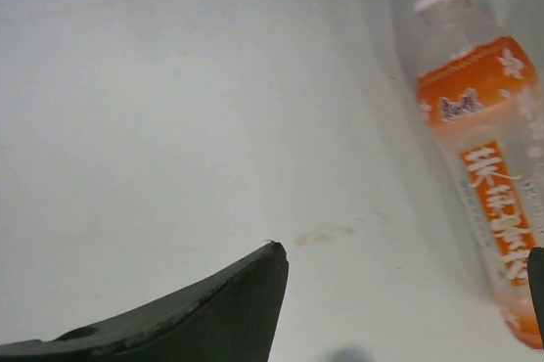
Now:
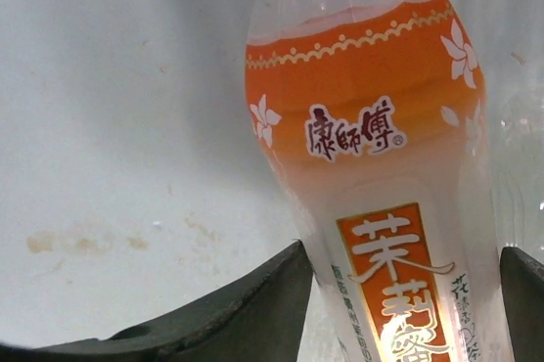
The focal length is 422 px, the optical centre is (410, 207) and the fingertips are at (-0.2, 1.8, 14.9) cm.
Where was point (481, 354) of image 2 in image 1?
out of view
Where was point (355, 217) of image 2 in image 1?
[467, 150]
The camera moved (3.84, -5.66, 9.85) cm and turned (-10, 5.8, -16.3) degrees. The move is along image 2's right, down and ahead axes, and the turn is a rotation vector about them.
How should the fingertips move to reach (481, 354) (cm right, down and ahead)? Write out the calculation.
Same point in image 1: out of view, so can't triangulate
Depth by eye ≈ 13.5 cm
Right of the camera = (x - centre x) · depth / focal length = (481 - 410) · 13.5 / 422 = 2.3 cm
Down from the camera = (y - centre y) · depth / focal length = (354 - 207) · 13.5 / 422 = 4.7 cm
Offset = (right, down, depth) - fingertips = (2.3, 4.7, 13.5) - (-0.2, 1.8, 14.9) = (2.5, 2.9, -1.4) cm
Between the fingers? maybe
